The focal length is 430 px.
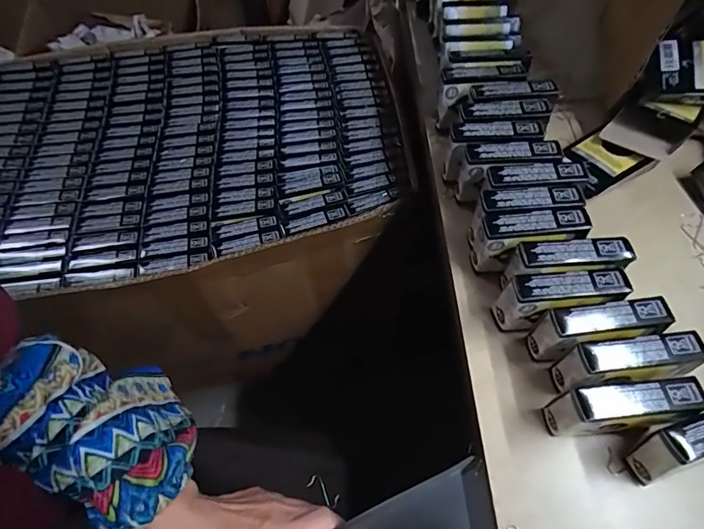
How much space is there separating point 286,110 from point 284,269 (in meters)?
0.214

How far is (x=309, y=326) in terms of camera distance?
63.3 cm

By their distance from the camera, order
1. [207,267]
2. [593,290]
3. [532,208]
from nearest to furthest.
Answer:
[593,290] < [532,208] < [207,267]

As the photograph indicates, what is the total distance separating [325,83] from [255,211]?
22.9 cm

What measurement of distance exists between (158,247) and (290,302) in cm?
17.2

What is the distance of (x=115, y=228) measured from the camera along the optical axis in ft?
1.515

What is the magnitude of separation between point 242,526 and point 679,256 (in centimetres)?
40.3

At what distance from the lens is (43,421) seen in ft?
1.015

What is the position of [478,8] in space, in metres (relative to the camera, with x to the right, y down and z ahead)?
(0.125, -0.252, 0.426)

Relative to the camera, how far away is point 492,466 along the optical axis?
0.933 feet

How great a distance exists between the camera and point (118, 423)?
0.319m

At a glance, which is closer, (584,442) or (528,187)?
(584,442)

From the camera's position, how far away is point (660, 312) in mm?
269

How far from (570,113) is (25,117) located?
643mm

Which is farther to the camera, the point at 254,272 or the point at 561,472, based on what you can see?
the point at 254,272

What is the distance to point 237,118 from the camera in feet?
1.818

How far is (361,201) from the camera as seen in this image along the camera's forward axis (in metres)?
0.458

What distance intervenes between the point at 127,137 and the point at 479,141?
434mm

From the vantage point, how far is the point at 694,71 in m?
0.352

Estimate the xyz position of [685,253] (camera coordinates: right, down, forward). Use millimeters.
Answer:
(267, -8, 347)

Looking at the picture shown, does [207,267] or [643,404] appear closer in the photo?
[643,404]

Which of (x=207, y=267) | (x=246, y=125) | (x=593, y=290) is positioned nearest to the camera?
(x=593, y=290)

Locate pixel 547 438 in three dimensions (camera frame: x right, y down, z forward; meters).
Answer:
(0.132, 0.117, 0.291)
